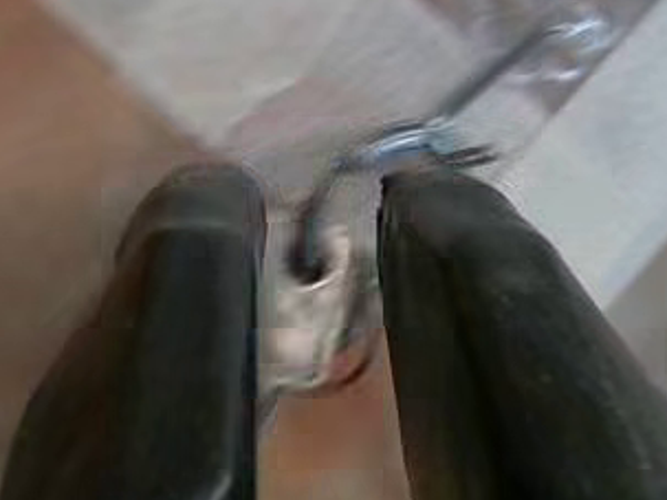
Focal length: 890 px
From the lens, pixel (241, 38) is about 0.106 m away.
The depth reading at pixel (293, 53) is 0.109 m.
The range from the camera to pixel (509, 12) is 0.117 m.
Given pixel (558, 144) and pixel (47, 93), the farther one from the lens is pixel (558, 144).
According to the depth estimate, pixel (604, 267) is 0.141 m from the camera.
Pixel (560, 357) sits 0.065 m from the camera.
